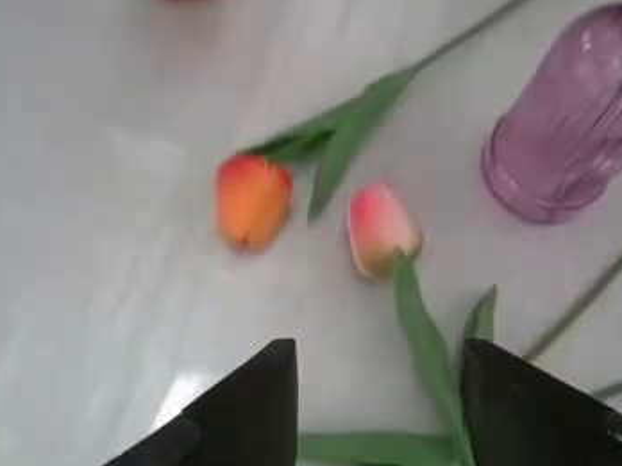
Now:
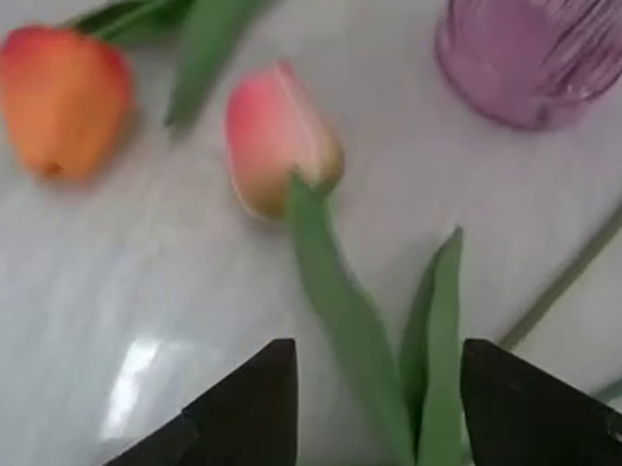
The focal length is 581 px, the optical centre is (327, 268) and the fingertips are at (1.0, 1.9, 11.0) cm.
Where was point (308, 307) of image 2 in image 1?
[402, 337]
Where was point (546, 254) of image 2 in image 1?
[550, 307]
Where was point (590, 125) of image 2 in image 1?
[583, 222]
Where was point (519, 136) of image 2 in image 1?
[535, 227]
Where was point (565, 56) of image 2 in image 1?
[567, 178]
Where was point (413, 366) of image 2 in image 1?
[462, 374]
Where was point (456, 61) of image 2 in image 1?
[494, 176]
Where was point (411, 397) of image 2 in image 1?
[462, 392]
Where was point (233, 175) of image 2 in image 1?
[356, 251]
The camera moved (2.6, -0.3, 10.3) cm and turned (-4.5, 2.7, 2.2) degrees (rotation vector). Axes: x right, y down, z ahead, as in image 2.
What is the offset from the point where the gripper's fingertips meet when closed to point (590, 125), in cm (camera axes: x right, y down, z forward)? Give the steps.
In image 1: (583, 222)
Lens distortion: small
Without the rotation = (583, 222) rotated by (4.5, -2.7, -2.2) degrees = (550, 168)
Disparity in y = 168 − 125 = 43 px
Pixels from centre = 168 − 268 = -100 px
Depth = (focal length × move down − pixels from centre × move ahead) / disparity = (581 × (-0.3) − (-100) × 10.3) / 43 = (-174.3 − (-1030)) / 43 = 855.7 / 43 = 19.9 cm
Right of the camera = (x − centre x) × depth / focal length = (590 − 327) × 19.9 / 581 = 9.0 cm
Down from the camera = (y − centre y) × depth / focal length = (125 − 268) × 19.9 / 581 = -4.9 cm
From the fingertips = (right, down, depth) − fingertips = (9.0, -4.9, 19.9) − (1.0, 1.9, 11.0) = (8.0, -6.8, 8.9) cm
Between the fingers? no
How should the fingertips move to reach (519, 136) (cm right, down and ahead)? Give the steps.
In image 1: (535, 227)
Lens distortion: small
Without the rotation = (535, 227) rotated by (4.5, -2.7, -2.2) degrees = (504, 174)
Disparity in y = 174 − 136 = 38 px
Pixels from centre = 174 − 268 = -94 px
Depth = (focal length × move down − pixels from centre × move ahead) / disparity = (581 × (-0.3) − (-94) × 10.3) / 38 = (-174.3 − (-968.2)) / 38 = 793.9 / 38 = 20.9 cm
Right of the camera = (x − centre x) × depth / focal length = (519 − 327) × 20.9 / 581 = 6.9 cm
Down from the camera = (y − centre y) × depth / focal length = (136 − 268) × 20.9 / 581 = -4.7 cm
From the fingertips = (right, down, depth) − fingertips = (6.9, -4.7, 20.9) − (1.0, 1.9, 11.0) = (5.9, -6.6, 9.9) cm
Between the fingers? no
